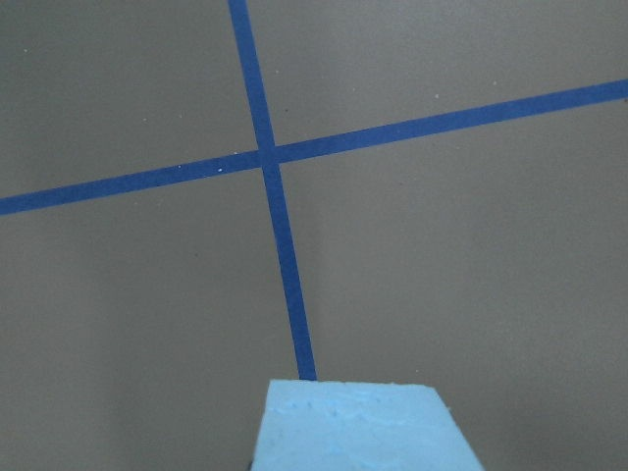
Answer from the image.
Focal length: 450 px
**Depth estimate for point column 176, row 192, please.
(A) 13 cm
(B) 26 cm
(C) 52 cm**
(B) 26 cm

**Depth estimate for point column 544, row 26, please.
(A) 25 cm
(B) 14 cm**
(A) 25 cm

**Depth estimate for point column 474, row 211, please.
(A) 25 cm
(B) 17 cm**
(A) 25 cm

